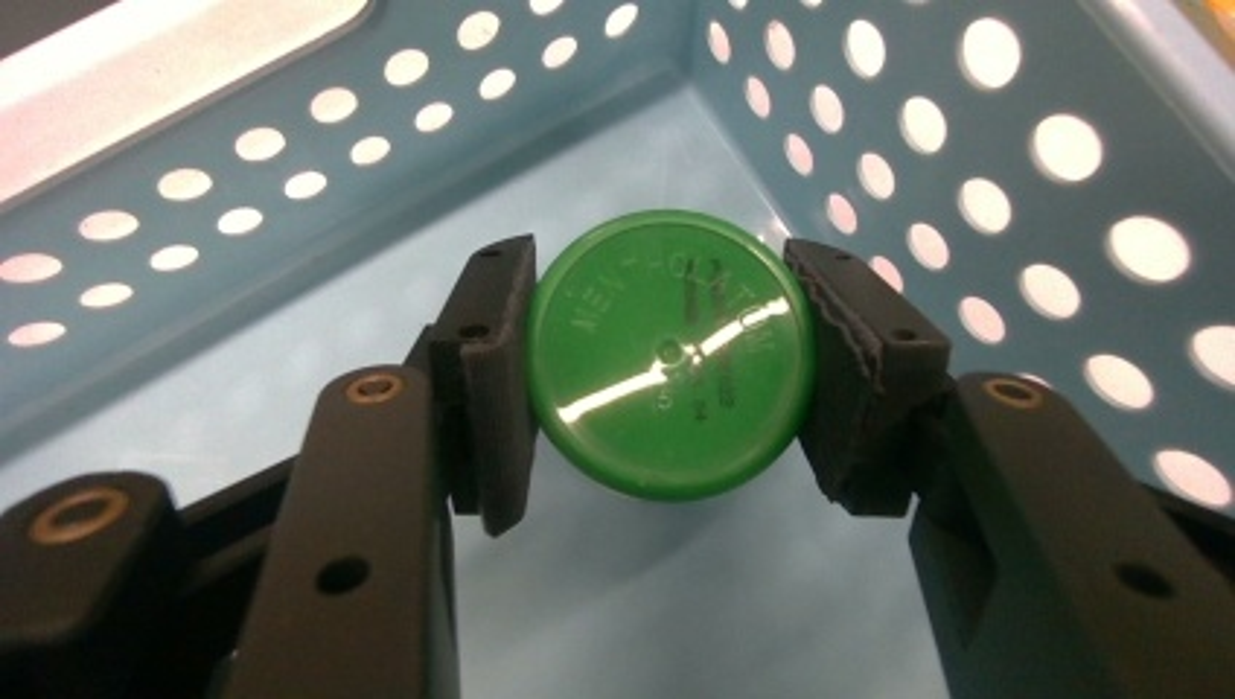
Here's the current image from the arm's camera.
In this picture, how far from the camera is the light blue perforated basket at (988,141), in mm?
~85 millimeters.
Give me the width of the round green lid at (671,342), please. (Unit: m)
~0.035 meters.
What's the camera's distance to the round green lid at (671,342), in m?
~0.078 meters.
